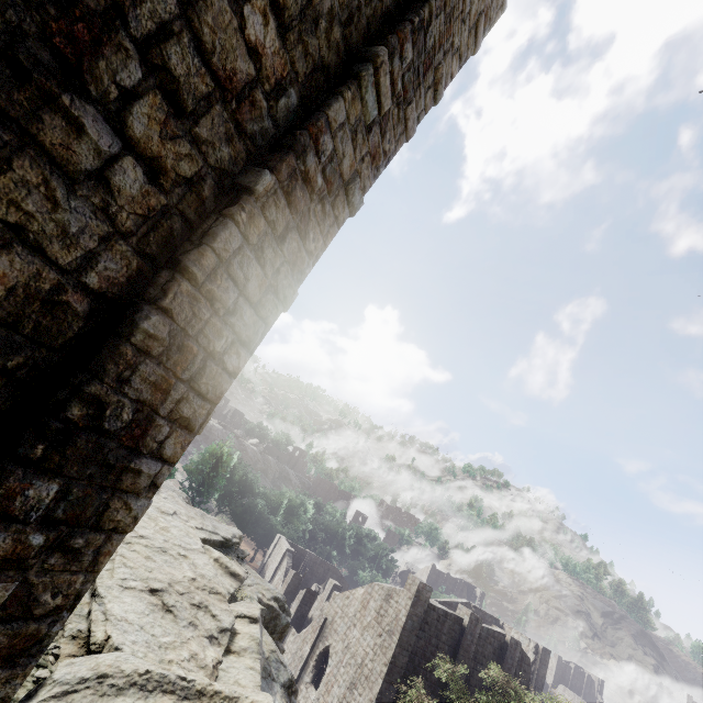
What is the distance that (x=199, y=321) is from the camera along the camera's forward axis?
3.10 m

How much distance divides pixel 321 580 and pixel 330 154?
57.8 meters

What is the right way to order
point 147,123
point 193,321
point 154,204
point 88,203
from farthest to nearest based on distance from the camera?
point 193,321 → point 154,204 → point 147,123 → point 88,203

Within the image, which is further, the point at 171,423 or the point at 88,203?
the point at 171,423

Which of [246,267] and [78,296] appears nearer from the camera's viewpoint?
[78,296]

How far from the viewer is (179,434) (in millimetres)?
3326

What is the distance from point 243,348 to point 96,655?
198 inches

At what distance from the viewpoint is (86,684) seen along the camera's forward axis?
442 cm

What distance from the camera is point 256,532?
54.7 m

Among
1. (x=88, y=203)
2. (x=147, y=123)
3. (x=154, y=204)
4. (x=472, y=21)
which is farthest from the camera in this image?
(x=472, y=21)

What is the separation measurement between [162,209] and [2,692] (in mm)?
3836

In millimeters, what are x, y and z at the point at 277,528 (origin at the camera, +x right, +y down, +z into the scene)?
(-11588, 27726, 54938)

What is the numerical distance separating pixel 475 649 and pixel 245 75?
3405 cm

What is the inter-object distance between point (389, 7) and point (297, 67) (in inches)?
75.7

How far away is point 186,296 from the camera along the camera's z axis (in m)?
2.90

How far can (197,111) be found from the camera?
109 inches

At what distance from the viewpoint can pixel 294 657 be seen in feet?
101

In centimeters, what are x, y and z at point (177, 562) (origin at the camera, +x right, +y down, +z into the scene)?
(-434, 527, 876)

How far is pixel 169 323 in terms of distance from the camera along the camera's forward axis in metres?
2.85

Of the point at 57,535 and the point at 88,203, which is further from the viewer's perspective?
the point at 57,535

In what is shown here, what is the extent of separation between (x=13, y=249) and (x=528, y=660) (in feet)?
125

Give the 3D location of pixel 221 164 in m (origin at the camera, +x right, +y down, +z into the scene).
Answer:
(-1.15, -1.66, 3.11)

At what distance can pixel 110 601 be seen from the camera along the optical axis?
6.35 m
